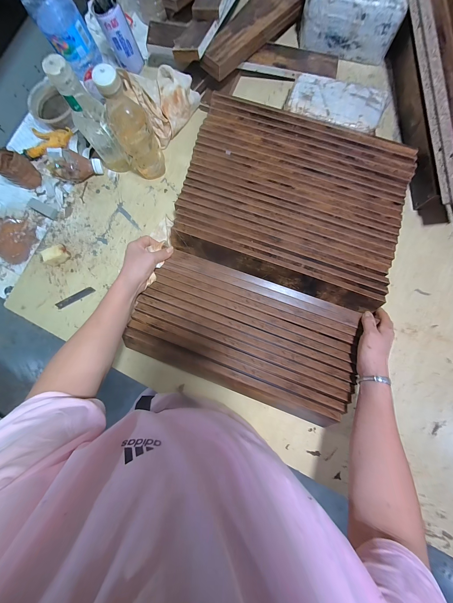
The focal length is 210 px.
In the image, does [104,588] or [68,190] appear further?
[68,190]

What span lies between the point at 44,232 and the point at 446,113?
2.980 feet

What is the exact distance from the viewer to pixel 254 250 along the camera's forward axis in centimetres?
43.4

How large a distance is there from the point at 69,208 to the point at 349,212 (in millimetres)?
669

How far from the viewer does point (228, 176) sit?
45.3 cm

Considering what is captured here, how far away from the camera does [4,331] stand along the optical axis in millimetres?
1517

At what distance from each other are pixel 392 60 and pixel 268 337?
2.564ft

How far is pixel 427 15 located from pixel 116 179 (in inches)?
28.71

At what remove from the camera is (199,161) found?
459 mm

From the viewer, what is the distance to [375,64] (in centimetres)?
52.0

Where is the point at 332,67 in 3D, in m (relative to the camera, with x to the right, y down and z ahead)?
(0.266, -0.584, 0.514)

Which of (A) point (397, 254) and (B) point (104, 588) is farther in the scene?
(A) point (397, 254)

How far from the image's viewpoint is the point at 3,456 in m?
0.184

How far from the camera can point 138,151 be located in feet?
1.418

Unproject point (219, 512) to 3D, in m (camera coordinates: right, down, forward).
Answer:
(-0.007, 0.192, 0.187)

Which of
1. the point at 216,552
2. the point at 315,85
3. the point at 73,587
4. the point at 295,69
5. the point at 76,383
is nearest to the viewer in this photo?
the point at 73,587

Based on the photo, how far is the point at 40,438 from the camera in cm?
20.9

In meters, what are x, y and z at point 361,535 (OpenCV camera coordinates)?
(0.179, 0.310, 0.273)

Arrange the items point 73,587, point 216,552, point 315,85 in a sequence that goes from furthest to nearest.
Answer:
point 315,85
point 216,552
point 73,587

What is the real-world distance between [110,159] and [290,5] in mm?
568

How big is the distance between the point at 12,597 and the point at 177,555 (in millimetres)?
95

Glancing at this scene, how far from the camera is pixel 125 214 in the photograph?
1.698ft

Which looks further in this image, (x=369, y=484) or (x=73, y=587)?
(x=369, y=484)
